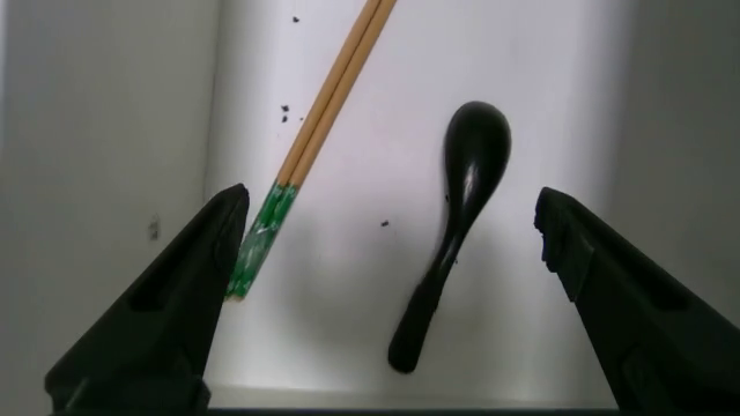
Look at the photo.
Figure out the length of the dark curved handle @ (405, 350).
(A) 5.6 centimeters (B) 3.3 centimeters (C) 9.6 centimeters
A
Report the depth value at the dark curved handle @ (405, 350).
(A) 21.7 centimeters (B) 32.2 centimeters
A
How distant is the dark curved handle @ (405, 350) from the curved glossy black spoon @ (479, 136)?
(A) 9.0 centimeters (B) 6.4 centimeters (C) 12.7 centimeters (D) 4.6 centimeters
C
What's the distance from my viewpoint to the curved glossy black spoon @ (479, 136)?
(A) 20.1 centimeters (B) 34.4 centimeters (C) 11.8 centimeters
A
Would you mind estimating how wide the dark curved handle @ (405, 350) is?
1.6 centimeters
